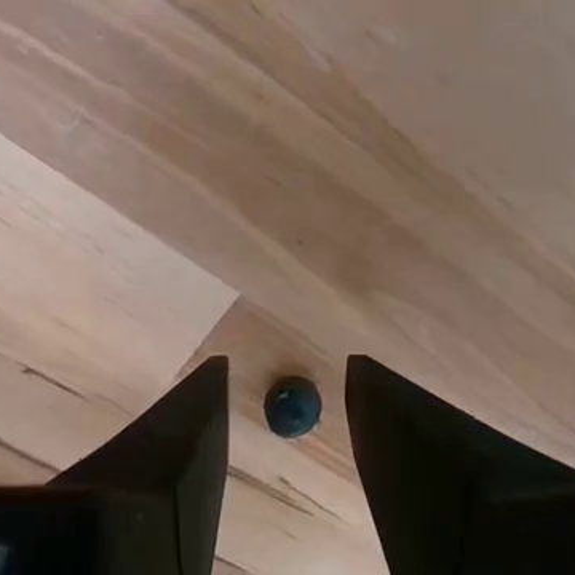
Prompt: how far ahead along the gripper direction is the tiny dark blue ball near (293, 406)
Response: 1.6 cm

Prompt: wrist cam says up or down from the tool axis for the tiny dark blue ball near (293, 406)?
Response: down

